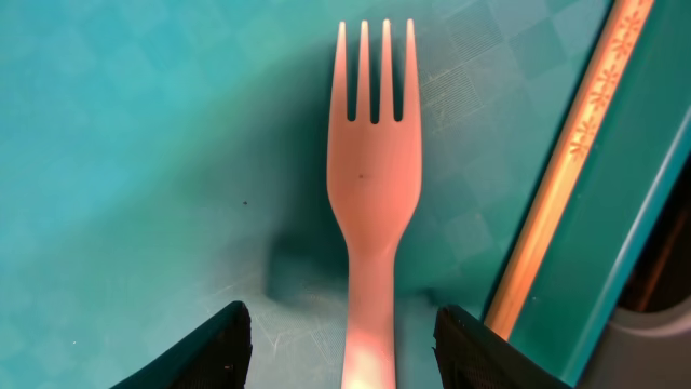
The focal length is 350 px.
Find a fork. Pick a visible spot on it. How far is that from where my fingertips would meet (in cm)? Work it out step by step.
Where the fingertips would meet: pixel (341, 321), depth ≈ 9.5 cm
Fork: pixel (375, 150), depth ≈ 9.3 cm
Ahead = object depth − fingertip depth = 9.3 − 9.5 = -0.2 cm
Right of the fingertips ≈ 0.9 cm
Down from the fingertips ≈ -4.6 cm
Straight-line distance = √(ahead² + right² + down²) = √((-0.2)² + 0.9² + (-4.6)²) = 4.7 cm
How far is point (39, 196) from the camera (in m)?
0.108
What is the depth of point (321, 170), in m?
0.101
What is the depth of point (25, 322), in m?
0.116
